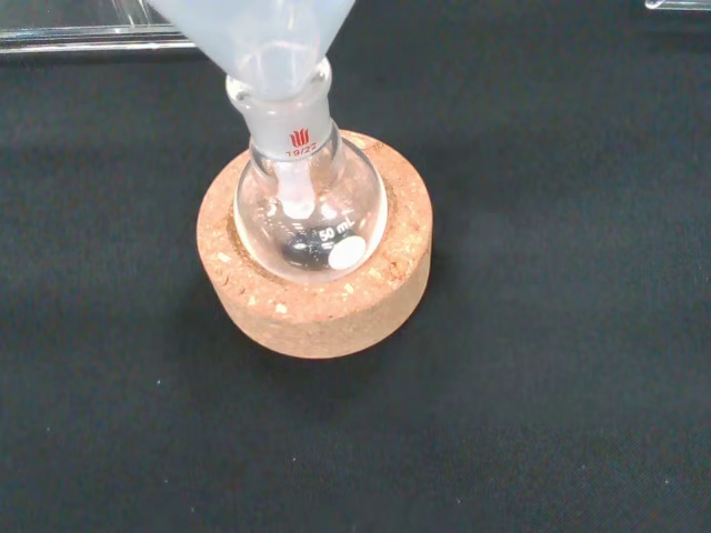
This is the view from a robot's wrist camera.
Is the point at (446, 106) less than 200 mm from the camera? No.
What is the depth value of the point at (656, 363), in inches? Roughly 8.7 in from the viewpoint.
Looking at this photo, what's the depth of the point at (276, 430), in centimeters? Depth: 21.7 cm.
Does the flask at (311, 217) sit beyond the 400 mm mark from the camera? No.
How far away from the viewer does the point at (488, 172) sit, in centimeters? 26.8 cm.
